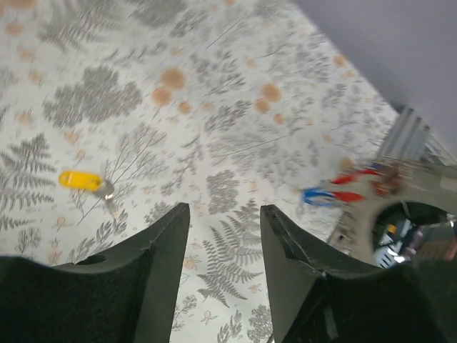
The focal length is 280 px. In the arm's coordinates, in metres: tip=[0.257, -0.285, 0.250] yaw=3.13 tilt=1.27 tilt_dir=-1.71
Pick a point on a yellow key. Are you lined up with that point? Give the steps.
Yellow key: pixel (78, 180)
Where the gripper would land if lowered straight down: (152, 251)
Gap right in the image ≈ -0.099 m
Gap up in the image ≈ 0.082 m
Image right, in the arm's axes = (cos(yaw), sin(yaw)) = (cos(3.13), sin(3.13)) = (-1.000, 0.012)
Image up, in the arm's axes = (-sin(yaw), cos(yaw)) = (-0.012, -1.000)
Move = gap right * image right + gap up * image up = -0.099 * (-1.000, 0.012) + 0.082 * (-0.012, -1.000) = (0.098, -0.083) m
New position = tip + move = (0.257, -0.285) + (0.098, -0.083) = (0.355, -0.368) m
Length of the move = sqrt(0.098^2 + (-0.083)^2) = 0.128 m
Lined up (within 0.02 m)? 0.128 >= 0.02, so no
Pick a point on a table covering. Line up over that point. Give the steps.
Table covering: pixel (107, 100)
Where the gripper would land if lowered straight down: (152, 251)
Gap right in the image ≈ -0.084 m
Gap up in the image ≈ 0.206 m
Image right, in the arm's axes = (cos(yaw), sin(yaw)) = (cos(3.13), sin(3.13)) = (-1.000, 0.012)
Image up, in the arm's axes = (-sin(yaw), cos(yaw)) = (-0.012, -1.000)
Move = gap right * image right + gap up * image up = -0.084 * (-1.000, 0.012) + 0.206 * (-0.012, -1.000) = (0.082, -0.207) m
New position = tip + move = (0.257, -0.285) + (0.082, -0.207) = (0.339, -0.492) m
Length of the move = sqrt(0.082^2 + (-0.207)^2) = 0.223 m
Already lined up (within 0.02 m)? 0.223 >= 0.02, so no
